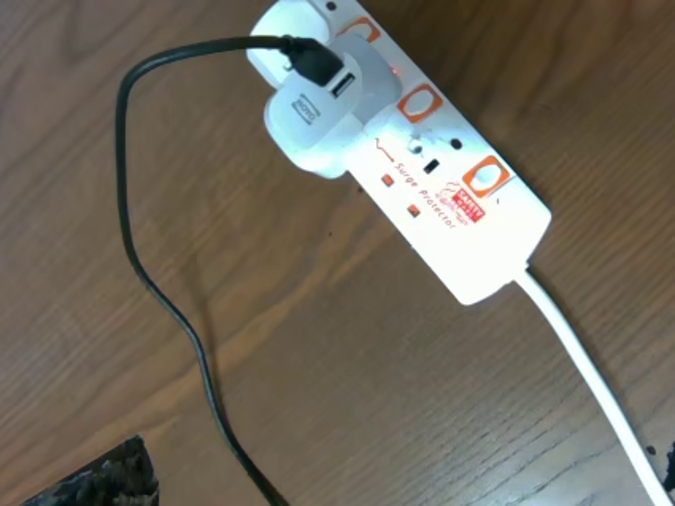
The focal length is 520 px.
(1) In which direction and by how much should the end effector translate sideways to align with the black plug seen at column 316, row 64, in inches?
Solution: Left by 1.5 in.
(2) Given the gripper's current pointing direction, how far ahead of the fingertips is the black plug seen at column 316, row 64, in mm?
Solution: 194 mm.
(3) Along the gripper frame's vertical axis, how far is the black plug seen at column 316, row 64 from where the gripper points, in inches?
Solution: Up by 2.5 in.
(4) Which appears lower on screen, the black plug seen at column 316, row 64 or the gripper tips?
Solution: The gripper tips.
